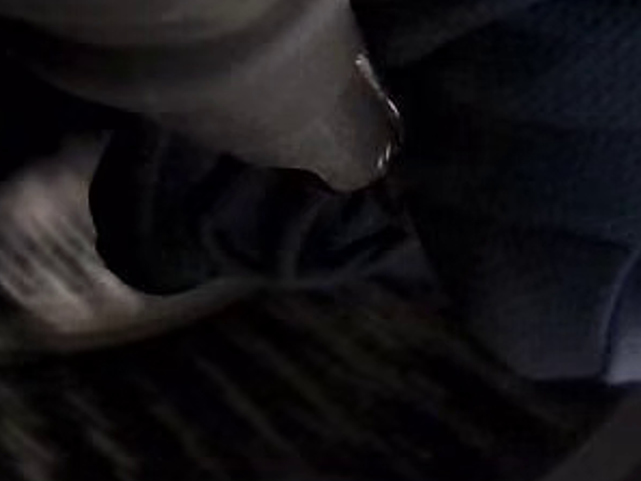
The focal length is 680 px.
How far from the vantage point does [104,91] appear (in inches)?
2.99

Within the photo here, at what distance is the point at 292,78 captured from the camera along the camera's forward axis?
0.071 m

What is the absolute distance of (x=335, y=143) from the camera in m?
0.082

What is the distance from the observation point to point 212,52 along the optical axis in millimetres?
69

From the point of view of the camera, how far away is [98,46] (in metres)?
0.072

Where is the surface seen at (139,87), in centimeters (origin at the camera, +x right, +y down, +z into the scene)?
(-1.9, -1.6, 7.3)

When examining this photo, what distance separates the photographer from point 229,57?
6.9cm

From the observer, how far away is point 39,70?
0.076m

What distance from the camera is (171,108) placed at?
0.074 metres

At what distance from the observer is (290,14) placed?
66 mm
